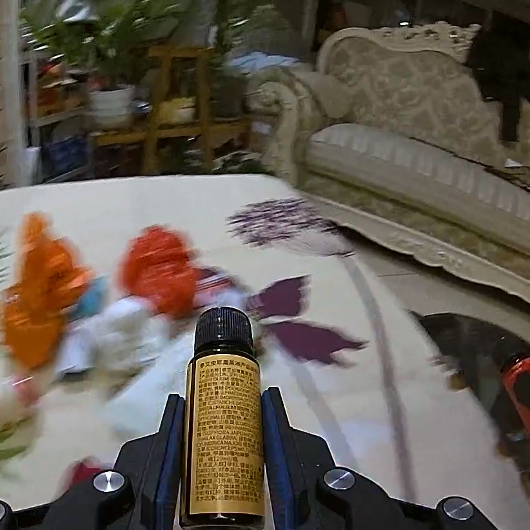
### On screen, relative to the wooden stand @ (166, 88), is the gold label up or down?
Down.

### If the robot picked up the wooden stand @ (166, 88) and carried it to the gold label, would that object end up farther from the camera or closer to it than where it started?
Closer.

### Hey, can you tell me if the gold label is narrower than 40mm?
Yes.

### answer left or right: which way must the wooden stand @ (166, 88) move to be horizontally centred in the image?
Right.

